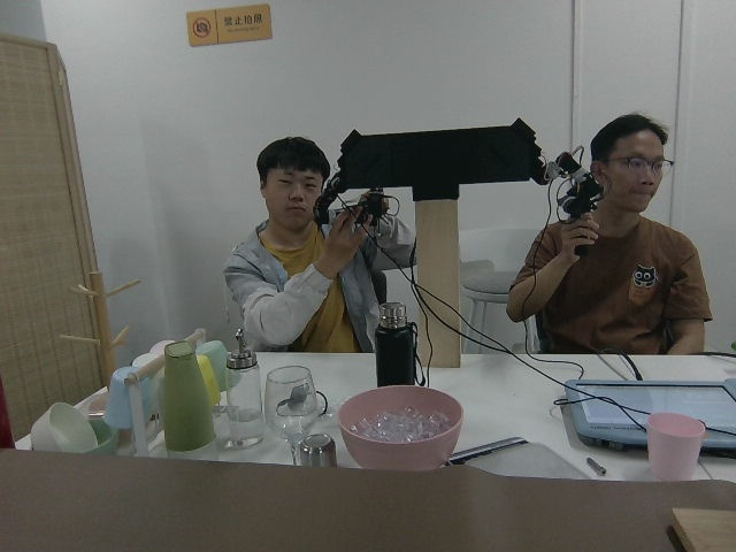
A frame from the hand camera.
Input: Distance of pixel (177, 213) from the lens? Roughly is fine.
Output: about 2.7 m
Input: Which of pixel (130, 232) and pixel (66, 266) is at the front, depth-wise?
Output: pixel (66, 266)
Input: Distance between pixel (50, 151) and pixel (427, 25) please
Roughly is fine.
Output: about 1.6 m
Input: So which is further, pixel (50, 151) or pixel (383, 142)?
Output: pixel (50, 151)
Input: What depth would a depth sensor at the camera report for pixel (190, 243)? Roughly is fine.
Output: about 2.7 m
Input: How far does pixel (427, 25) lie from the point of view of this shot? Roughly is fine.
Output: about 2.3 m
